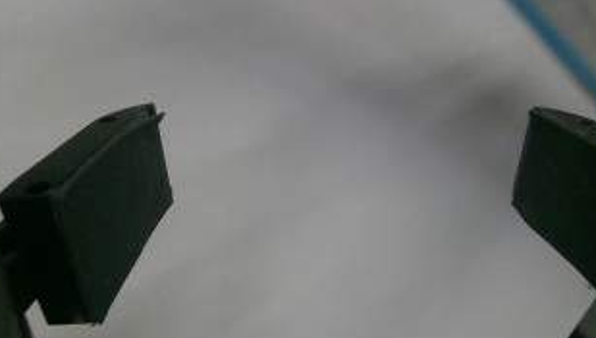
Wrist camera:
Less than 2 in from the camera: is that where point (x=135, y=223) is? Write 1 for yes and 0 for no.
0

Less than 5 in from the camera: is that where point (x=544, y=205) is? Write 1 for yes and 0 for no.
1

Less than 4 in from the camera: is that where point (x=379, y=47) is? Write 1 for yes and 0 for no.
0

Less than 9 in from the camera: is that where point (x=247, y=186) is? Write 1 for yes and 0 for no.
1

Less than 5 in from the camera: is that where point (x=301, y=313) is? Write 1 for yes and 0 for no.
0

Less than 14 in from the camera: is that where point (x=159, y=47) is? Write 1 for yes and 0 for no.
1

